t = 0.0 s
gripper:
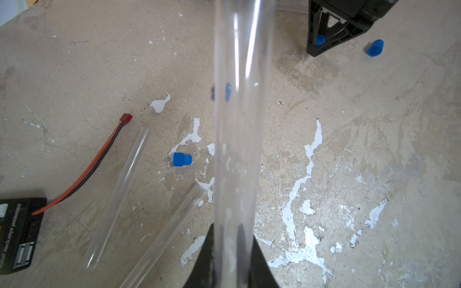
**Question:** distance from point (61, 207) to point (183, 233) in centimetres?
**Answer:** about 14.8 cm

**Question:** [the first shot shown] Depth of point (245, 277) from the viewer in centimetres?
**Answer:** about 6.5 cm

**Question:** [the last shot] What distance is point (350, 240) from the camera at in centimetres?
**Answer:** about 17.5 cm

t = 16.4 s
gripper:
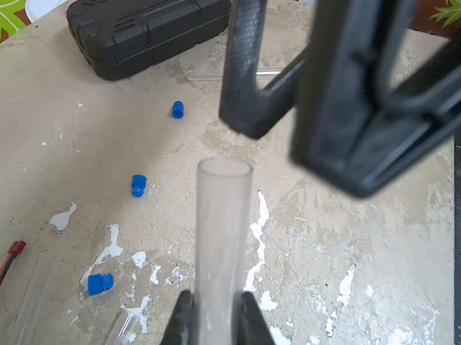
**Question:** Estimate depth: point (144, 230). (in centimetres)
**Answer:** about 30.2 cm

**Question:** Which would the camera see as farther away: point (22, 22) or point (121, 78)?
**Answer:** point (22, 22)

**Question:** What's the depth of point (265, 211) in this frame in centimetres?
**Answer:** about 32.0 cm

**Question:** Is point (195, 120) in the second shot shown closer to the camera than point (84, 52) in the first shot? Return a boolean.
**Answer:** false

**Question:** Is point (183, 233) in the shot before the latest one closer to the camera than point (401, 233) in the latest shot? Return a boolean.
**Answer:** true

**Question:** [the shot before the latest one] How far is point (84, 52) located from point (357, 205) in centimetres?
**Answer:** about 43.4 cm

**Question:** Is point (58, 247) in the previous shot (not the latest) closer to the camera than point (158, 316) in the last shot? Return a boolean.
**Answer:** true

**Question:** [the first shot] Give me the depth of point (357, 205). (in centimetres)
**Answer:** about 18.5 cm

